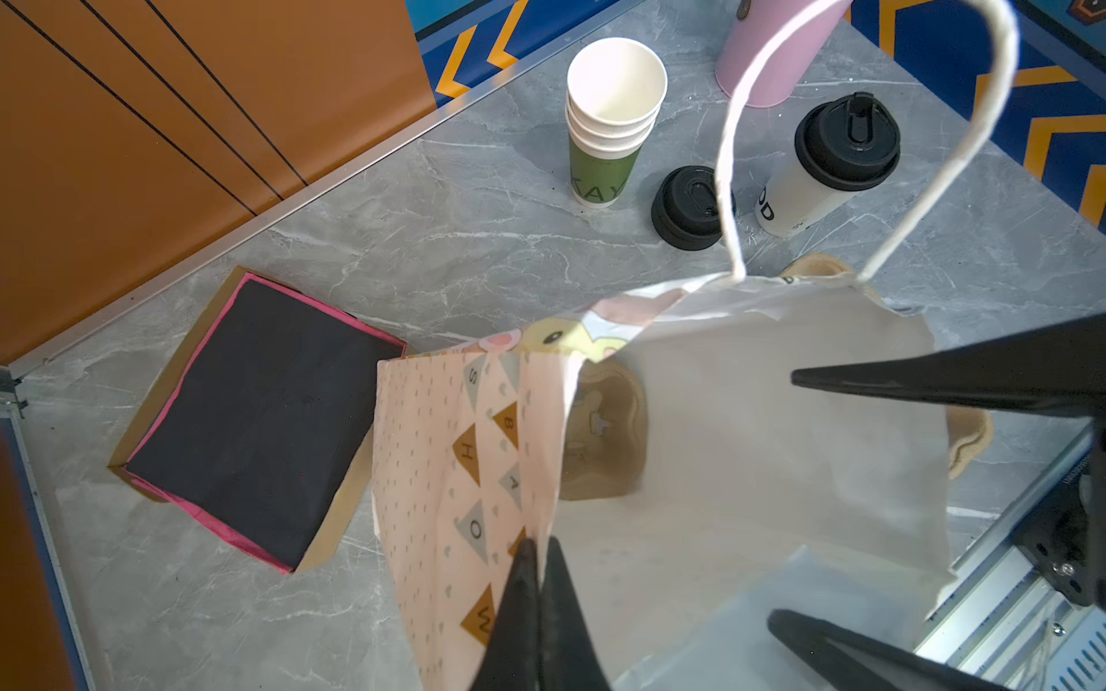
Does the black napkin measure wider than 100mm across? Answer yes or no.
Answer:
Yes
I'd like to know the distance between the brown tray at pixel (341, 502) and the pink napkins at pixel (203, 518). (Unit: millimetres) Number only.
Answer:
120
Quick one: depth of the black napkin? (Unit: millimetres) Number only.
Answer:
373
